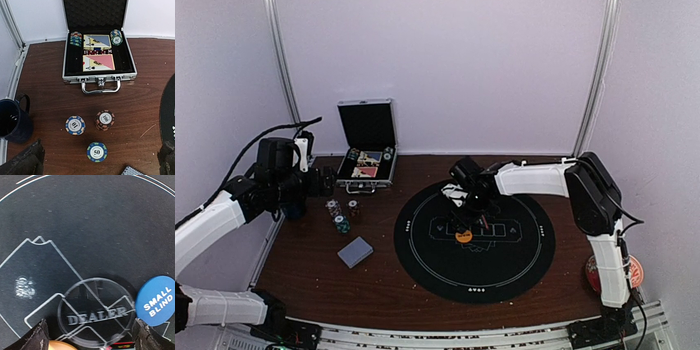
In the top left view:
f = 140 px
- remaining stroke from the fingertips to the dark blue mug at (x=8, y=120) (cm): 16.5
- lateral correction for the open aluminium case at (x=98, y=54) (cm): 0.9 left
- the dark blue mug at (x=8, y=120) L/R of the fingertips: left
- the open aluminium case at (x=98, y=54) camera distance (cm): 43.7
